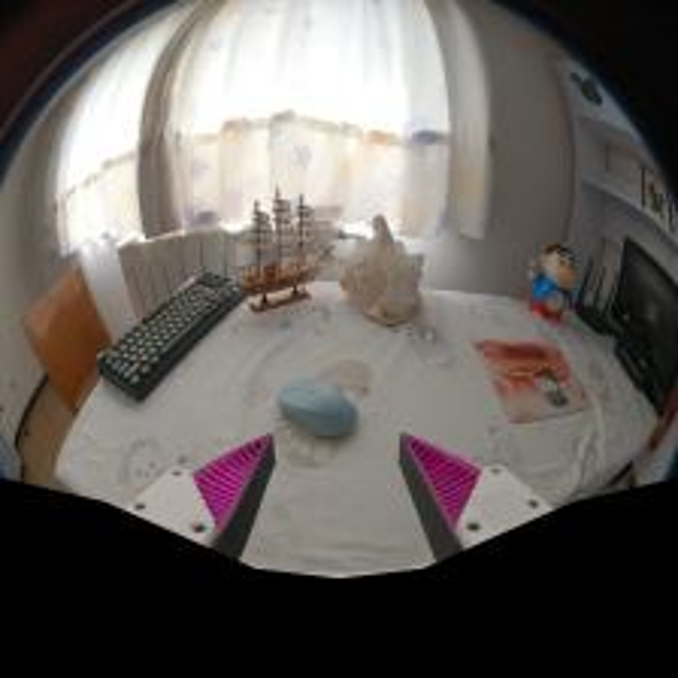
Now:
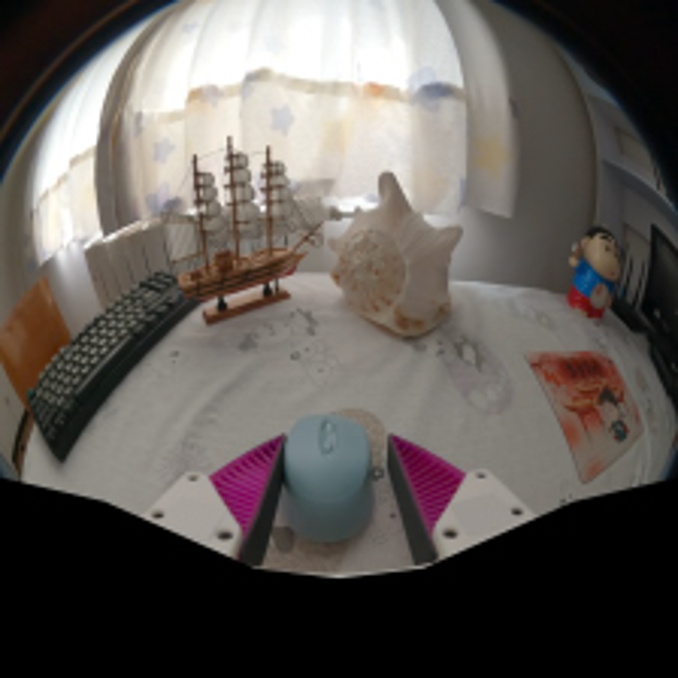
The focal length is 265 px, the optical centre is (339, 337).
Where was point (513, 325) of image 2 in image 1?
[468, 321]
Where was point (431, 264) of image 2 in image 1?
[404, 278]
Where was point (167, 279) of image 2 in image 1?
[218, 280]
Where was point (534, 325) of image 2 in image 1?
[486, 321]
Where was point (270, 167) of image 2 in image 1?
[302, 209]
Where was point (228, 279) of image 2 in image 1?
[273, 283]
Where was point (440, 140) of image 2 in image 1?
[424, 180]
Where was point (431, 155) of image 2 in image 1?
[416, 192]
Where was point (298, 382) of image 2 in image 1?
[320, 346]
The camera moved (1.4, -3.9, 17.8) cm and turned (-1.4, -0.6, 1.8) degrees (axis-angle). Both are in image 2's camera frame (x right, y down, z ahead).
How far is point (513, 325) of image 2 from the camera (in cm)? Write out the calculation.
Same point in image 1: (468, 321)
Lens distortion: too large to triangulate
Depth by eye ~ 35.1 cm
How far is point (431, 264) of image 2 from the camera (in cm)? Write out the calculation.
Same point in image 1: (404, 278)
Lens distortion: too large to triangulate
Depth by eye ~ 28.9 cm
